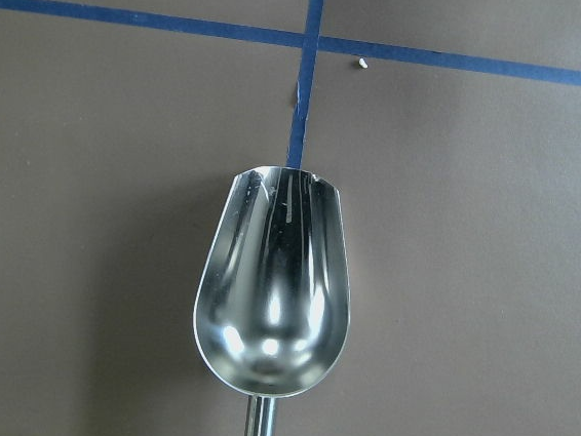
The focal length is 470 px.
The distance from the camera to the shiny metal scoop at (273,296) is 30 centimeters.
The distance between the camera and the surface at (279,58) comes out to 33 centimeters.
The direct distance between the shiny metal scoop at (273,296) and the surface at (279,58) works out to 16 centimeters.
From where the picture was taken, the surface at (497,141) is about 33 centimeters away.
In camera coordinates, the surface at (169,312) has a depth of 33 centimeters.
